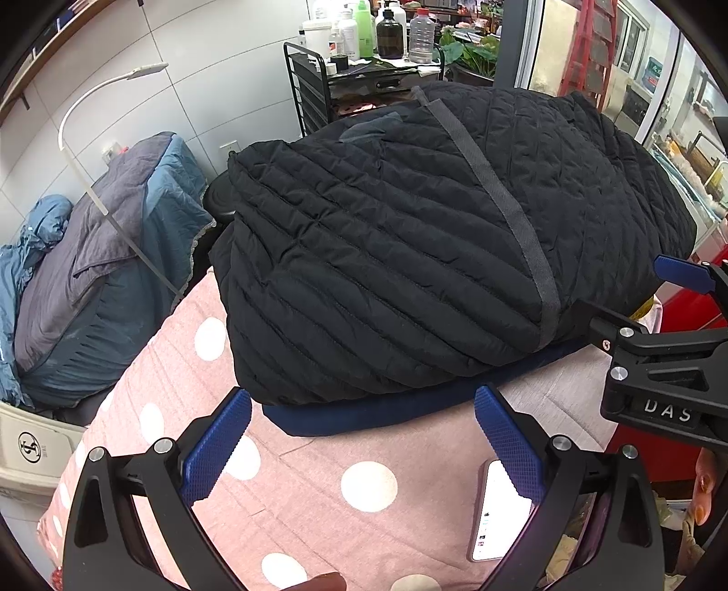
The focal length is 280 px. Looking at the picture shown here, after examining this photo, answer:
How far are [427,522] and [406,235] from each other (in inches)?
12.74

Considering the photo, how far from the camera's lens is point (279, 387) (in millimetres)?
187

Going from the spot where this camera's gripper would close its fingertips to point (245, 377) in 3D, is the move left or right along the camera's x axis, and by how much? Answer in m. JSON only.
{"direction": "left", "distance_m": 0.085}

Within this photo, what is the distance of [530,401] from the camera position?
293 millimetres

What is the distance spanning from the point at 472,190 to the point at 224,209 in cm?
94.1

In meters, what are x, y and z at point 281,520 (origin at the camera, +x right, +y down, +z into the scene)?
(-0.107, 0.283, 0.277)

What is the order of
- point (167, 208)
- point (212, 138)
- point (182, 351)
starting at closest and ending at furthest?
point (182, 351) < point (167, 208) < point (212, 138)

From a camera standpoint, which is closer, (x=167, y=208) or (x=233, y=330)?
(x=233, y=330)

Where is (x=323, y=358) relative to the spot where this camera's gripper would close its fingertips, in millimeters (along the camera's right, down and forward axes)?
(-25, -2, 45)

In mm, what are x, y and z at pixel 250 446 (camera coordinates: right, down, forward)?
(-153, 191, 325)

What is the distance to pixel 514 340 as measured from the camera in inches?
6.59

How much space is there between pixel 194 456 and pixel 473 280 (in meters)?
0.171

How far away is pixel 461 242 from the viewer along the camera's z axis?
174 mm

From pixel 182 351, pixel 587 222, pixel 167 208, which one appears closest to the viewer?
pixel 587 222

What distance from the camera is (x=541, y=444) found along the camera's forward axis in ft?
0.207

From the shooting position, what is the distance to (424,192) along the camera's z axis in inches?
7.70

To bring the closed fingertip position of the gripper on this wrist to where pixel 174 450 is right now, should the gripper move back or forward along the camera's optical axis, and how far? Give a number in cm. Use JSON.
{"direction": "back", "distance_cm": 7.1}

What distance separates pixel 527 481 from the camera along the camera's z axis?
59 mm

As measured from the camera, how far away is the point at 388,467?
29.5cm

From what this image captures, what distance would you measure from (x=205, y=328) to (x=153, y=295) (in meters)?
0.513

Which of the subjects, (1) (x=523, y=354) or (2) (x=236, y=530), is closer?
(1) (x=523, y=354)

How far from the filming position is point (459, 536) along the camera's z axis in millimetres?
242

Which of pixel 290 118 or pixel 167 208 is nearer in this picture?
pixel 167 208

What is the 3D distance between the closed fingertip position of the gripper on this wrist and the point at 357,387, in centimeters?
5.7

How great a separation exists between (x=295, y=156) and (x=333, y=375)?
0.183 m

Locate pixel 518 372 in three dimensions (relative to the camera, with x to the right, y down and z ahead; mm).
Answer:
(149, 63, 232)

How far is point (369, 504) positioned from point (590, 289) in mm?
324
